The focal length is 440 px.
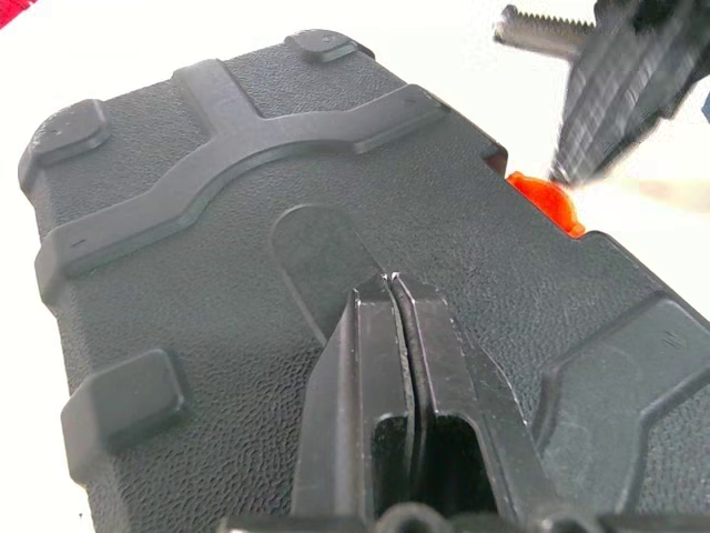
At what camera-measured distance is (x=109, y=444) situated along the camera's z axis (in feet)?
0.31

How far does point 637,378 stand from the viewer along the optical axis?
0.10 meters

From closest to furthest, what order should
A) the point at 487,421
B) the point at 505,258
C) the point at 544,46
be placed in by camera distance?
1. the point at 487,421
2. the point at 505,258
3. the point at 544,46

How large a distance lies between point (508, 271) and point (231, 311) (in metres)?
0.07

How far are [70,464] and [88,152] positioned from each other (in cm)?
11.2

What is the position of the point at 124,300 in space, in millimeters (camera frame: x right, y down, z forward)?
(-62, 9, 118)

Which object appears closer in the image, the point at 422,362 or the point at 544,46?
the point at 422,362

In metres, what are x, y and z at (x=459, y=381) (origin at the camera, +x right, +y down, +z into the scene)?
(0.015, 0.016, 0.063)

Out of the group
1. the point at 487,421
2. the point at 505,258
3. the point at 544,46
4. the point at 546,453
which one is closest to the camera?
the point at 487,421

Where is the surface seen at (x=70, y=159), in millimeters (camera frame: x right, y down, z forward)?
(-103, -40, 158)

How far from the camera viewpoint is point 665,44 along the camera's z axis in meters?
0.12

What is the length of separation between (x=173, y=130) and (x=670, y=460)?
0.574 ft

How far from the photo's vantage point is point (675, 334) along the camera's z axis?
10.2cm

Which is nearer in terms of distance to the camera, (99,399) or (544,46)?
(99,399)

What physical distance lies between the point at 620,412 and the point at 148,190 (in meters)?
0.14

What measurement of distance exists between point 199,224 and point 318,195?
0.120ft

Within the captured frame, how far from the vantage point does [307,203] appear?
0.436 ft

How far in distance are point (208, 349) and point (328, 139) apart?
0.08 meters

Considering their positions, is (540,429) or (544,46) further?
(544,46)

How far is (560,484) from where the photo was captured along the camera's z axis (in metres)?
0.08

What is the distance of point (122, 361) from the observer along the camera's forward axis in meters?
0.10

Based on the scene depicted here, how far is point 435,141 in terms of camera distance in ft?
0.49

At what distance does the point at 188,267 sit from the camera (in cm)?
12.1
